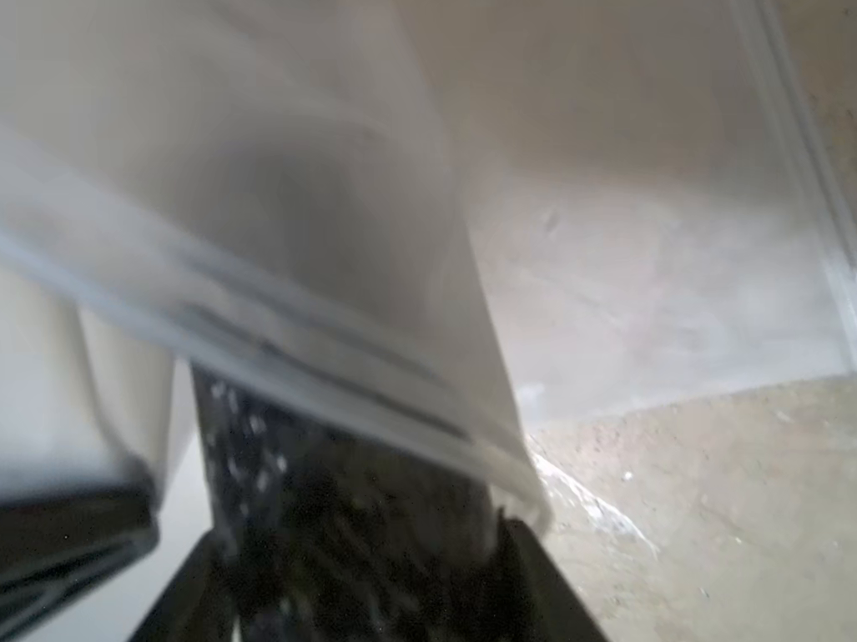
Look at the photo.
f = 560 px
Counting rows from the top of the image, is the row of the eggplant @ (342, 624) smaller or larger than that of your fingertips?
larger

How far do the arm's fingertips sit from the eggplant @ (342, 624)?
around 0.9 in

